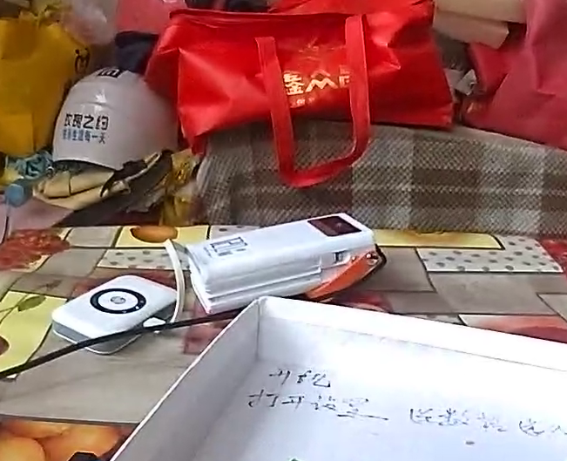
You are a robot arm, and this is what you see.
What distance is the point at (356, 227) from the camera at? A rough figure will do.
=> 452 mm.
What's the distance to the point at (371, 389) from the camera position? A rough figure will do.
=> 302 mm.
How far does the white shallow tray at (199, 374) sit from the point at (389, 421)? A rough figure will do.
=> 106 mm.
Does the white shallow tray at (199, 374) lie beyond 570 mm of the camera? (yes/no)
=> No.
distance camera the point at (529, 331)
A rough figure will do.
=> 398 mm.
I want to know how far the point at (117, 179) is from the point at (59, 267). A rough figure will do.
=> 322 mm.
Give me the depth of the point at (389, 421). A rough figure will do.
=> 273 mm.
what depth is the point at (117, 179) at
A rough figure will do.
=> 765 mm.
